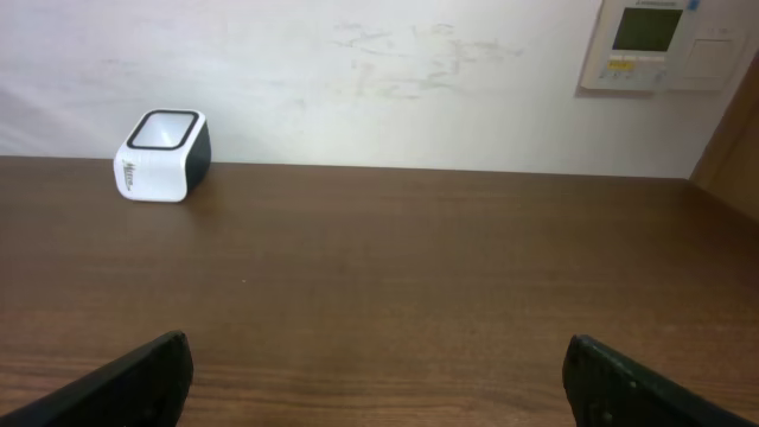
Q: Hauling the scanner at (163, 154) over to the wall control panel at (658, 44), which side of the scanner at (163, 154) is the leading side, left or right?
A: right
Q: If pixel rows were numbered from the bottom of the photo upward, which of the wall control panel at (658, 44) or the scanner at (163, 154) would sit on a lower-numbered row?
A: the scanner
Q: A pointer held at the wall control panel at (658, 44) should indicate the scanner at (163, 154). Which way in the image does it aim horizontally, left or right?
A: left
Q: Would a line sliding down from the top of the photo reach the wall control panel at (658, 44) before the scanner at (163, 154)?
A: yes
